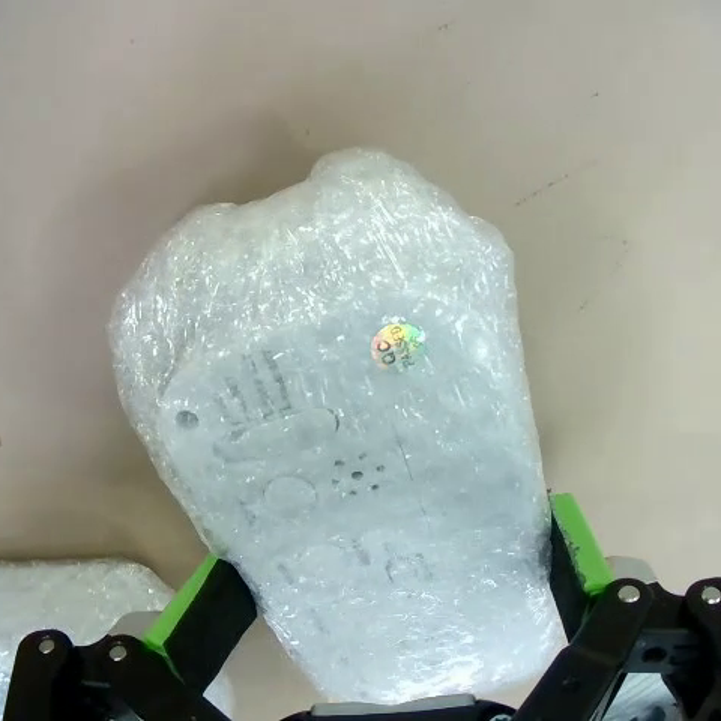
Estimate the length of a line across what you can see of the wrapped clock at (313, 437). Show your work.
Physical span ≈ 7.5 cm
Edges: (154, 461), (530, 406)
Span in pixels = √((530 − 154)² + (461 − 406)²) = 380 px
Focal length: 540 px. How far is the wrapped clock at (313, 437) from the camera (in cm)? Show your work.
Depth = focal length × physical span / span in pixels = 540 × 7.5 / 380 = 10.7 cm
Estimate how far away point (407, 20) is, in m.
0.115
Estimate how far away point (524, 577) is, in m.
0.122
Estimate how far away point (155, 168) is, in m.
0.127
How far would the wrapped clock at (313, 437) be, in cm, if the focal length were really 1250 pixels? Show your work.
Depth = focal length × physical span / span in pixels = 1250 × 7.5 / 380 = 24.7 cm
